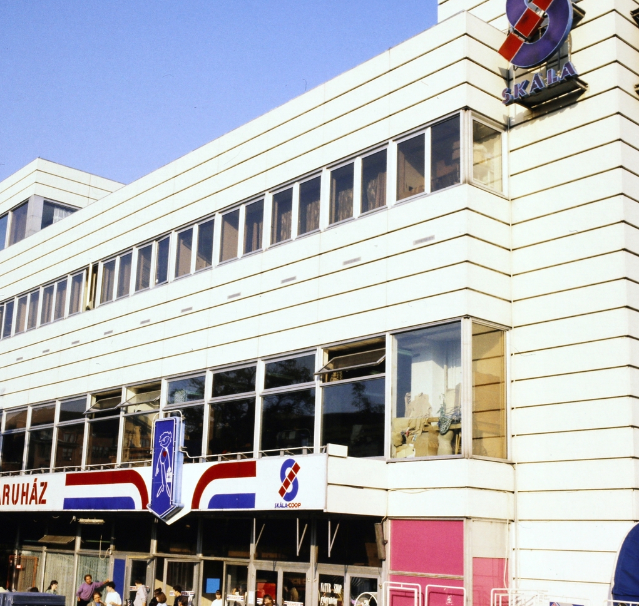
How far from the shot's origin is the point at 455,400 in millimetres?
18384

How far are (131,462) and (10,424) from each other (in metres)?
9.35

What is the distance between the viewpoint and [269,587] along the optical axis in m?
21.4

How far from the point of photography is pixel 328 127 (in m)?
22.6

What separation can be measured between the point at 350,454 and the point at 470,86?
8.48 m

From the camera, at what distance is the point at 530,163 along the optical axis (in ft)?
64.7

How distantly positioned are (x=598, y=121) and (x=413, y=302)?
5284 millimetres

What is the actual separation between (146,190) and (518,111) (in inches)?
539

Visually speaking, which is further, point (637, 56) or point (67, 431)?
point (67, 431)

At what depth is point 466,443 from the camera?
17.8m

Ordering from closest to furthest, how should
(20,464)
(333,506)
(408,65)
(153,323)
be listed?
(333,506)
(408,65)
(153,323)
(20,464)

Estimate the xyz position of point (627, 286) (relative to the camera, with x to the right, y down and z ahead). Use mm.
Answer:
(5930, -316, 17552)

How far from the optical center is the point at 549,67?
19510 mm

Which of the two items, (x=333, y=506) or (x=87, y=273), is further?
(x=87, y=273)

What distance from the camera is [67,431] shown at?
3059 centimetres

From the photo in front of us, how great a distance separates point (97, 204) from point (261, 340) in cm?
1167

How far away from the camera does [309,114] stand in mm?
23216

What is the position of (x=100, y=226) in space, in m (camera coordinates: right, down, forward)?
(-7.73, -2.70, 31.36)

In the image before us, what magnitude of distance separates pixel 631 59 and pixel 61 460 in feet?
71.9

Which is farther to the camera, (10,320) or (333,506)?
(10,320)

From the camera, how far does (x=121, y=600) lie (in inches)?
919

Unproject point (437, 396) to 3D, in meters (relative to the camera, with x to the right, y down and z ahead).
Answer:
(2.44, 1.95, 18.75)

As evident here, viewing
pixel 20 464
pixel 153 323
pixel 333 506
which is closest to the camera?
pixel 333 506
